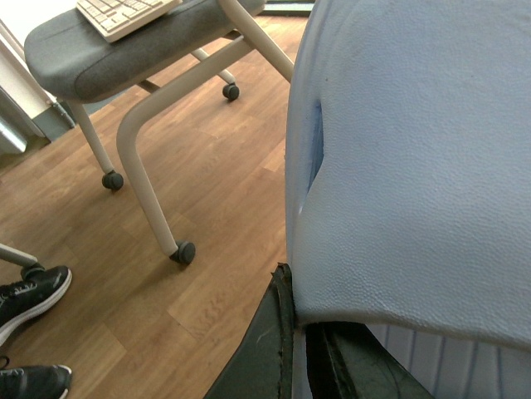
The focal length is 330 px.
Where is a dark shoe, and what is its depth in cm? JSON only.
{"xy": [28, 298], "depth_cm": 74.7}
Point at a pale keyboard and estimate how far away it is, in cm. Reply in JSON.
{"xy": [120, 18], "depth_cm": 49.6}
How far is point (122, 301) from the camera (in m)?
0.744
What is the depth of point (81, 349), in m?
0.694
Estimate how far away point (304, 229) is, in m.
0.082
